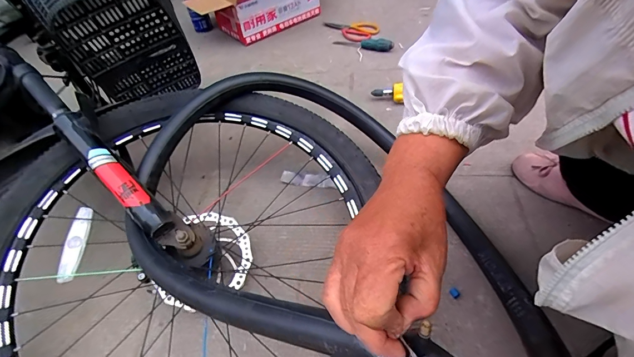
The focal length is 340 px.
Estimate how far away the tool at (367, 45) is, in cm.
100.0
